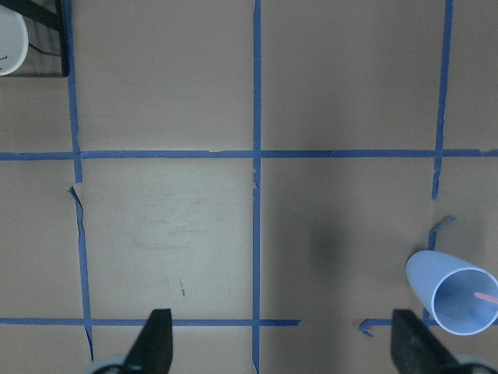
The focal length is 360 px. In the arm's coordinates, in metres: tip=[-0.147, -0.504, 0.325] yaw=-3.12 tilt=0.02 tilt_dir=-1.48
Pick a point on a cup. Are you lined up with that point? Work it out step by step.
Cup: pixel (448, 273)
Where the gripper would land: (262, 209)
Offset right in the picture ≈ 0.201 m
Offset up in the picture ≈ -0.059 m
Picture right, in the arm's axes = (cos(yaw), sin(yaw)) = (cos(-3.12), sin(-3.12)) = (-1.000, -0.022)
Picture up, in the arm's axes = (-sin(yaw), cos(yaw)) = (0.022, -1.000)
Move = offset right * picture right + offset up * picture up = 0.201 * (-1.000, -0.022) + (-0.059) * (0.022, -1.000) = (-0.202, 0.055) m
New position = tip + move = (-0.147, -0.504) + (-0.202, 0.055) = (-0.349, -0.449) m
Length of the move = sqrt((-0.202)^2 + 0.055^2) = 0.209 m
Lined up (within 0.02 m)? 0.209 >= 0.02, so no
